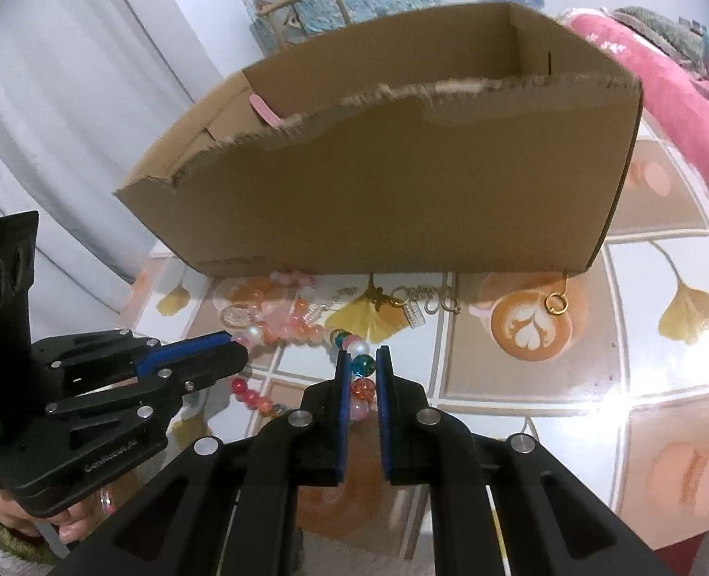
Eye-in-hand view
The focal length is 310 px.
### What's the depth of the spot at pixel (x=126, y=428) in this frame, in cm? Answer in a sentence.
The spot at pixel (x=126, y=428) sits 7.1 cm from the camera.

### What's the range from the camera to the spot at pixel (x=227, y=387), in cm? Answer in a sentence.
The distance between the lens and the spot at pixel (x=227, y=387) is 18.4 cm.

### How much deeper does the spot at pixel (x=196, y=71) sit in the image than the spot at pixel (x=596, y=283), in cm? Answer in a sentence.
Along the optical axis, the spot at pixel (x=196, y=71) is offset behind the spot at pixel (x=596, y=283) by 102.1 cm.

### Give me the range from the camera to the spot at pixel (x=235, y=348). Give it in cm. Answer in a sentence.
The camera sees the spot at pixel (x=235, y=348) at a depth of 15.5 cm.

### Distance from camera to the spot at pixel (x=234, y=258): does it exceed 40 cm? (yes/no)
No

